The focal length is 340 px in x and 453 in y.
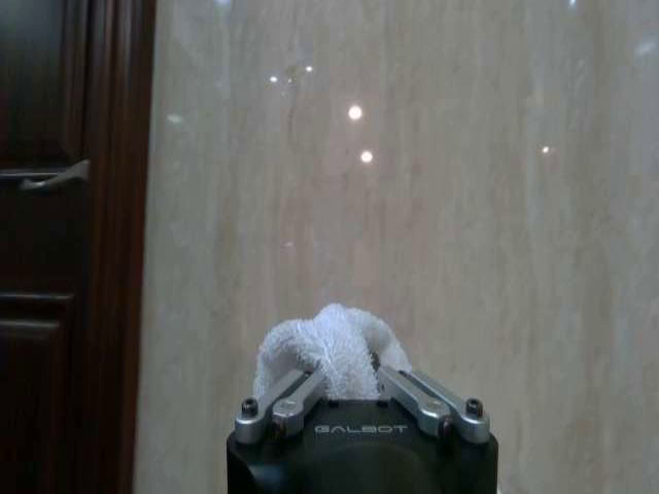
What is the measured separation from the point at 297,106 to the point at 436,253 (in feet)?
0.560

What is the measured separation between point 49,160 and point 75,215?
89 mm

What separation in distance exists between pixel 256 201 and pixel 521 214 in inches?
9.52

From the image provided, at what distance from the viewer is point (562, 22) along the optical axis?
0.280m

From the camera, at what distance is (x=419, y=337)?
29.5cm

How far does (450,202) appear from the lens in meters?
0.294

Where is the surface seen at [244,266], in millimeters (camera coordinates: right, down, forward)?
(-89, 11, 337)

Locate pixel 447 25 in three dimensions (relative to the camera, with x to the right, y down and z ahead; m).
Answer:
(0.103, -0.153, 0.301)

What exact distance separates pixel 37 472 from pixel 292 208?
0.488 m

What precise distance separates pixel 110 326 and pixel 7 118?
0.390 m

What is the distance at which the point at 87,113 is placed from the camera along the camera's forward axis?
483 mm

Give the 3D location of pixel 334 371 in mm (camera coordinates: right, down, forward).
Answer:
(0, 41, 153)

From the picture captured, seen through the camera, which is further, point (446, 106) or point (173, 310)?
point (173, 310)

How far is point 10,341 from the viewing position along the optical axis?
496mm

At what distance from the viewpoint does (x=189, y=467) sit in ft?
1.120

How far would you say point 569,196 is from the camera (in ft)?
0.897

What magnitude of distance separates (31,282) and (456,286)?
1.956 ft

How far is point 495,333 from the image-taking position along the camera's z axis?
0.921 feet

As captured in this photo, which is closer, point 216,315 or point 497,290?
point 497,290

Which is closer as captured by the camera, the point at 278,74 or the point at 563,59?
the point at 563,59

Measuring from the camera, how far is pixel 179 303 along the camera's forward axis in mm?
351
